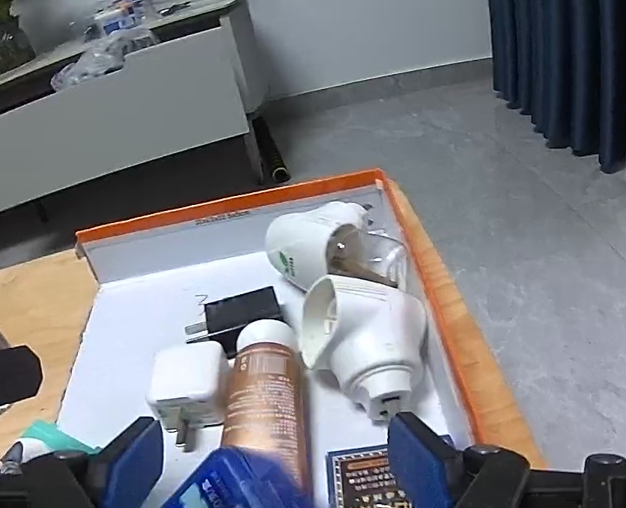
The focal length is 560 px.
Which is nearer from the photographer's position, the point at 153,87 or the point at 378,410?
the point at 378,410

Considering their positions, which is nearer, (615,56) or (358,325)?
(358,325)

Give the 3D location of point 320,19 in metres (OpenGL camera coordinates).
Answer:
(0.029, 0.658, -1.470)

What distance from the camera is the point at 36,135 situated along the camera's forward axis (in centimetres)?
101.8

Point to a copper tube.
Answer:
(267, 404)

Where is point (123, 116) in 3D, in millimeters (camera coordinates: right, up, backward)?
(-373, 280, -1047)

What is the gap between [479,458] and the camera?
0.09m

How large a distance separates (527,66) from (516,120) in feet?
0.52

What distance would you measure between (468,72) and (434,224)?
2.554ft

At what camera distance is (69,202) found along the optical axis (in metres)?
1.45

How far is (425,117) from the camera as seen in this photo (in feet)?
4.90

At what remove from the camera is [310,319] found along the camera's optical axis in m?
0.29

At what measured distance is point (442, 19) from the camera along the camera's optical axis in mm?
1511

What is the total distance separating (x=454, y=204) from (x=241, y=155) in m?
0.60

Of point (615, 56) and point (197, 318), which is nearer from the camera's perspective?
point (197, 318)

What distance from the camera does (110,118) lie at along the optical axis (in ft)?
3.41

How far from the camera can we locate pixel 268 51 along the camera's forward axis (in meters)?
1.50

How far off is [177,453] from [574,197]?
1029 mm
